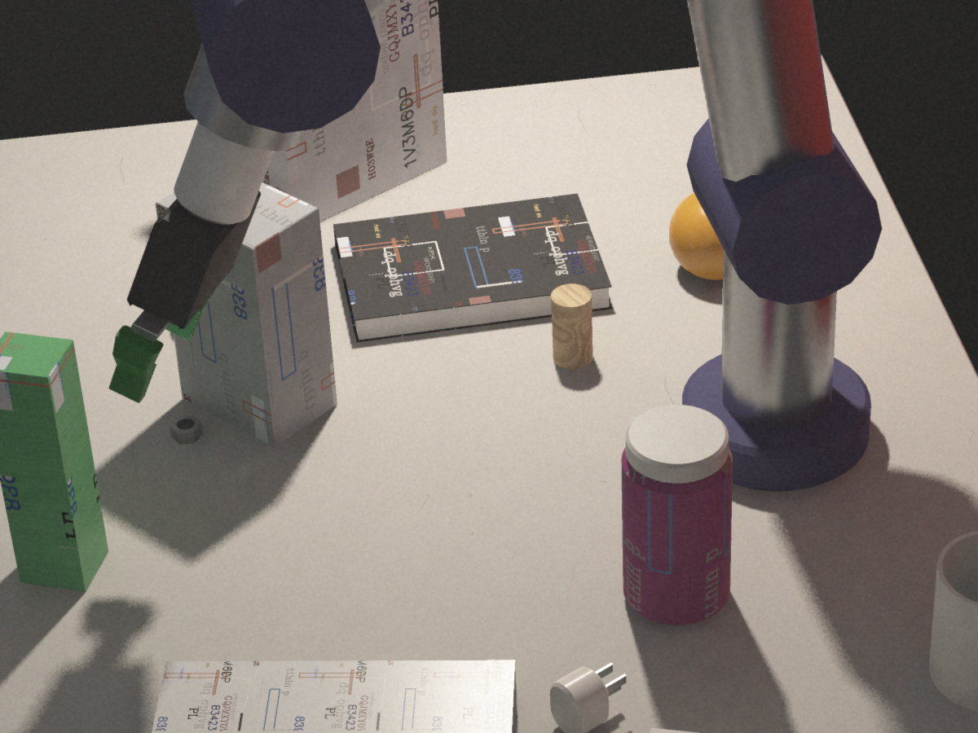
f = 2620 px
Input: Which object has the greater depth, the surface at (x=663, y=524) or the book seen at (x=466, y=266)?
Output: The book seen at (x=466, y=266) sits farther back.
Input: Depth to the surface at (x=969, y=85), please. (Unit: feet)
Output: Close to 12.9 ft.
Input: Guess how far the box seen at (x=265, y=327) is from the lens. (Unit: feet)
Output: The depth is 5.7 ft.
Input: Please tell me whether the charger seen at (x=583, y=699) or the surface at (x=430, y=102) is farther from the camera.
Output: I'd go with the surface at (x=430, y=102).
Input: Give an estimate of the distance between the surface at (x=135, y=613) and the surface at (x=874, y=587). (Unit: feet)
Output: Roughly 1.5 ft.
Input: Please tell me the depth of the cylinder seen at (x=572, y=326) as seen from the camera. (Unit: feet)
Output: Looks like 6.0 ft.
